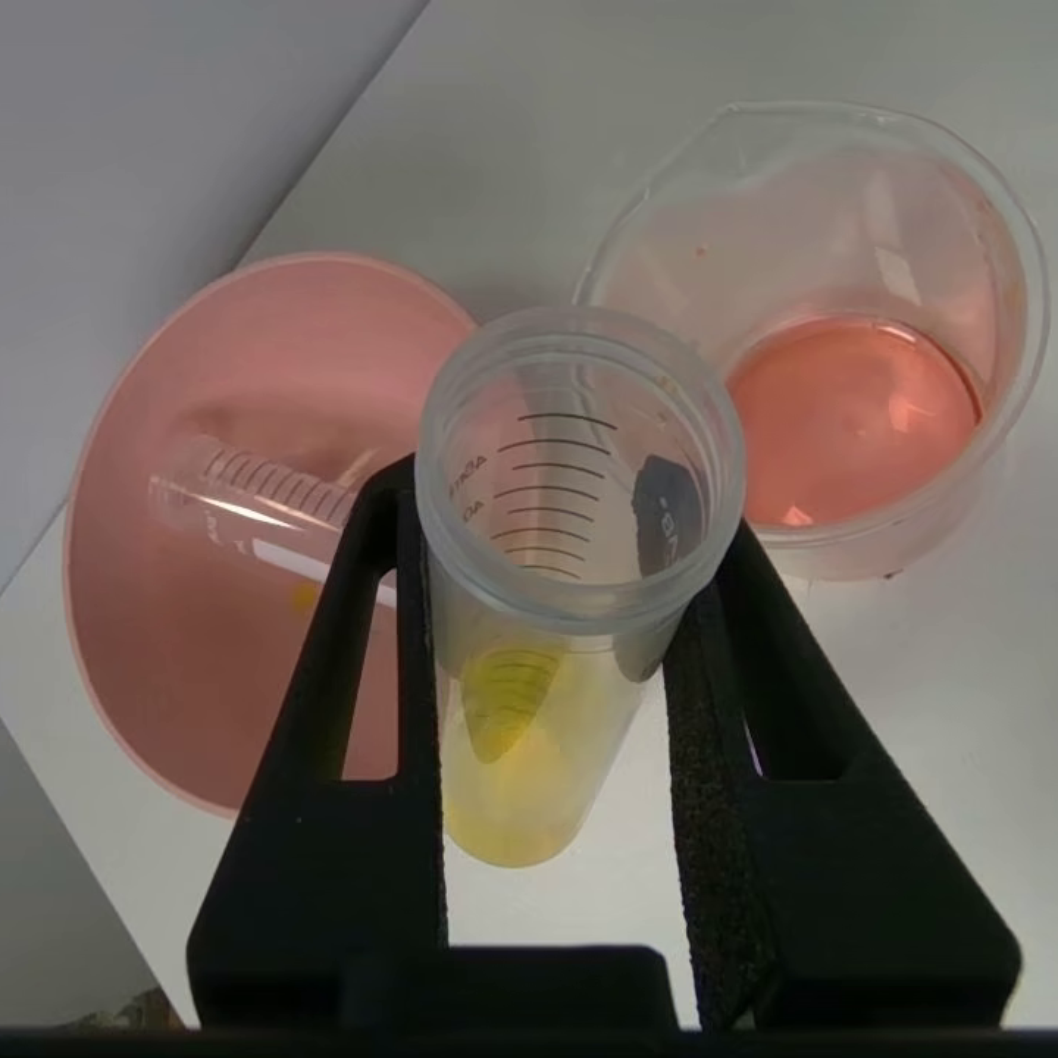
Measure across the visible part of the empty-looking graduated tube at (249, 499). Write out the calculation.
Actual size ≈ 2.8 cm
Edges: (231, 549), (265, 460)
Size in the image = sqrt((265 - 231)^2 + (549 - 460)^2) = 95 px
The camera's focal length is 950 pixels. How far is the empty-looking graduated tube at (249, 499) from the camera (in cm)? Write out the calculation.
Distance = focal length * actual size / size in the image = 950 * 2.8 / 95 = 28.0 cm
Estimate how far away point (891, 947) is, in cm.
6.3
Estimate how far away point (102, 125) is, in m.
0.294
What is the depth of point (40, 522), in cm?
38.5
